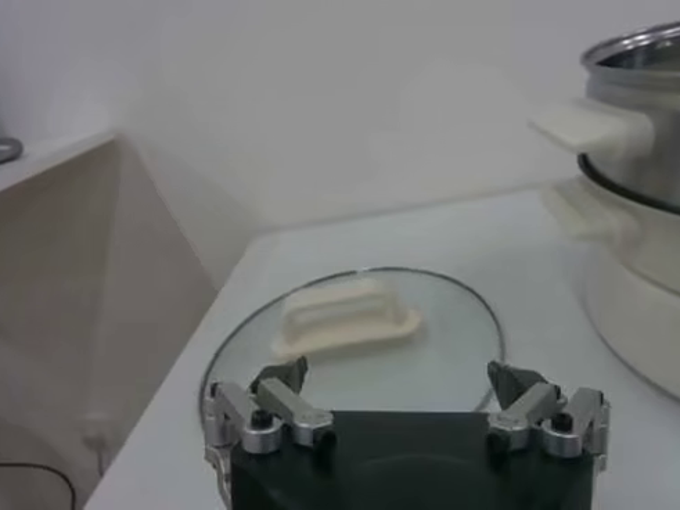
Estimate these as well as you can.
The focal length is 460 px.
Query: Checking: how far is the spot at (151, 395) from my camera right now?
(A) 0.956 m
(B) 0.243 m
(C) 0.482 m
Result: A
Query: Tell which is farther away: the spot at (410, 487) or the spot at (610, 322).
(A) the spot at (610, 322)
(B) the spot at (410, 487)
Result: A
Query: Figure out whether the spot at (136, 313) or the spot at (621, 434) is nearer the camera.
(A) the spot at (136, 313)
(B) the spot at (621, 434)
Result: B
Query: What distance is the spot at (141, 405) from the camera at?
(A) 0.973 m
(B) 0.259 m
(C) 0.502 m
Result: A
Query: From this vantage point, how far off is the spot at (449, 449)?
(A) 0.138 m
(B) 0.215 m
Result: A
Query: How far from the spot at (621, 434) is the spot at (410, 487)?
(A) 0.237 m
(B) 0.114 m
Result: A
